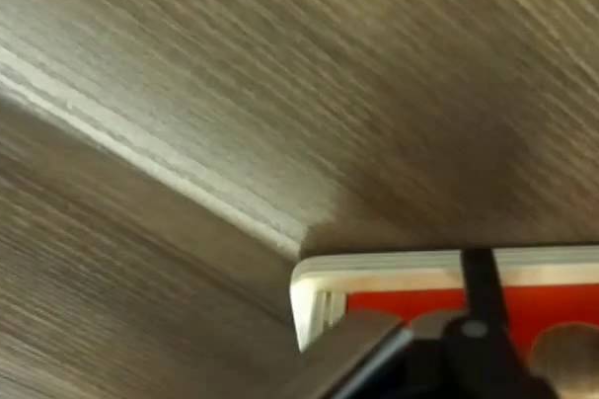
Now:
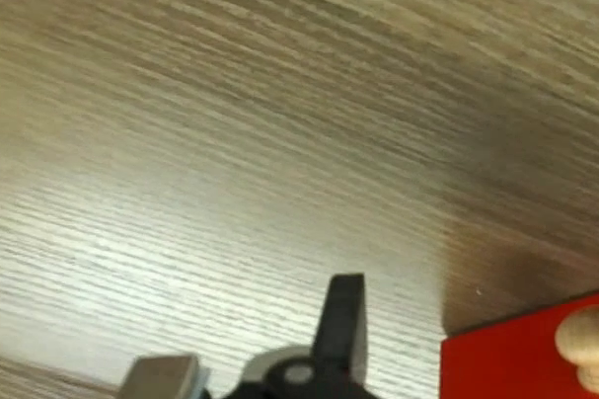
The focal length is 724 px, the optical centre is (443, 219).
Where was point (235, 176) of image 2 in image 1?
out of view
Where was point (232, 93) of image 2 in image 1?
out of view
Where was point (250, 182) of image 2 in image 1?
out of view
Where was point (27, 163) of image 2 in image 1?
out of view
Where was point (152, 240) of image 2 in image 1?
out of view
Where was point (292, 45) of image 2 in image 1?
out of view
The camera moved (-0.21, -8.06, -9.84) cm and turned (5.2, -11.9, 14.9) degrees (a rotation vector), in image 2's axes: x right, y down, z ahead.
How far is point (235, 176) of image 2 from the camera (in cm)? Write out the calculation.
Match in image 1: out of view, so can't triangulate
Depth: about 24.6 cm
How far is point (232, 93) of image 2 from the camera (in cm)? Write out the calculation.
Match in image 1: out of view, so can't triangulate
Depth: about 23.2 cm
